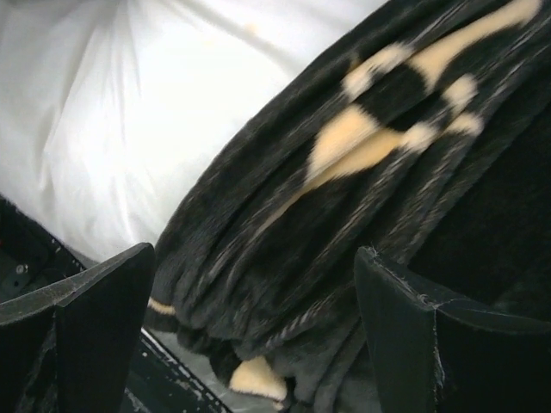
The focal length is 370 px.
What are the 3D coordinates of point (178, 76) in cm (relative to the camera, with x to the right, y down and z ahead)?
(-5.3, -7.1, 20.1)

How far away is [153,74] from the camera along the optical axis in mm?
204

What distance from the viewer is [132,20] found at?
0.690 ft

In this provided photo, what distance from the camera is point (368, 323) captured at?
0.126m

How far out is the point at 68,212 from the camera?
229 mm

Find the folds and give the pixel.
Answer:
(285,258)

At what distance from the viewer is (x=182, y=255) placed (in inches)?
7.33

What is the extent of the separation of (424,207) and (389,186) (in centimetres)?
1.8

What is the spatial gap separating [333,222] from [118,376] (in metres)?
0.108

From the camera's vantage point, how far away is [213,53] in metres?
0.199

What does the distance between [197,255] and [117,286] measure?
0.240ft

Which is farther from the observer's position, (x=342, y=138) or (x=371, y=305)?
(x=342, y=138)

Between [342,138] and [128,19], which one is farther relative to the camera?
[128,19]

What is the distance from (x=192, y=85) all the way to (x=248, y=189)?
0.234 ft

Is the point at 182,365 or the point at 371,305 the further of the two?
the point at 182,365

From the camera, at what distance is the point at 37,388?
0.072 m

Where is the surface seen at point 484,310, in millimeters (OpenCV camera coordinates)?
(45, 22, 81)

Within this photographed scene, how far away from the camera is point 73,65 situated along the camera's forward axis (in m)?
0.218
